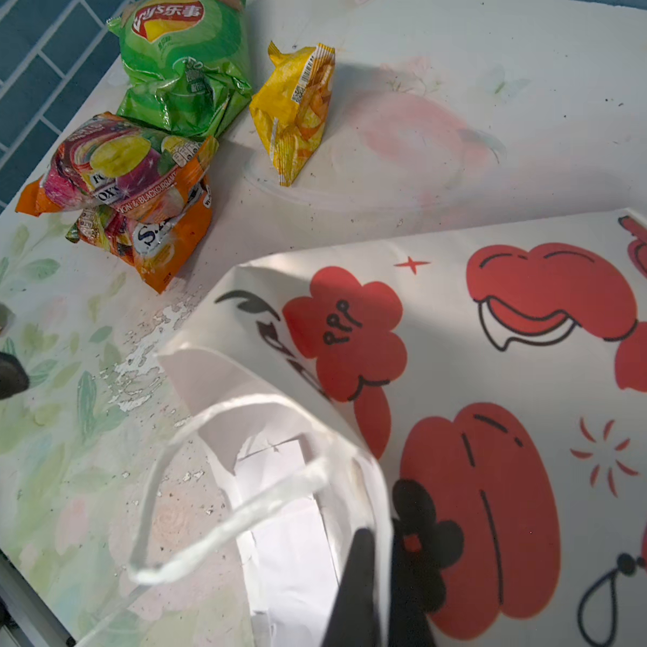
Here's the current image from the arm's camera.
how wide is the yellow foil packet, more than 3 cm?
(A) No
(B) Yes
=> B
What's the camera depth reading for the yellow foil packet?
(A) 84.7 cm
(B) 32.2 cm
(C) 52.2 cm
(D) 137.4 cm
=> B
